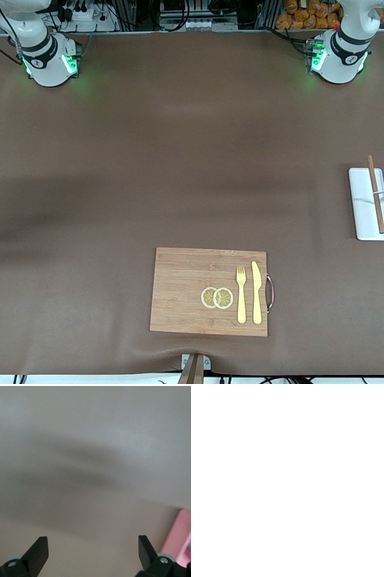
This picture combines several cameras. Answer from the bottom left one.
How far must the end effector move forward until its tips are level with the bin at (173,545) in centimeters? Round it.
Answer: 25 cm.
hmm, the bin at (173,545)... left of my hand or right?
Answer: Right.
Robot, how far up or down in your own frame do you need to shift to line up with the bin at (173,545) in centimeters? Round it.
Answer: 15 cm down.
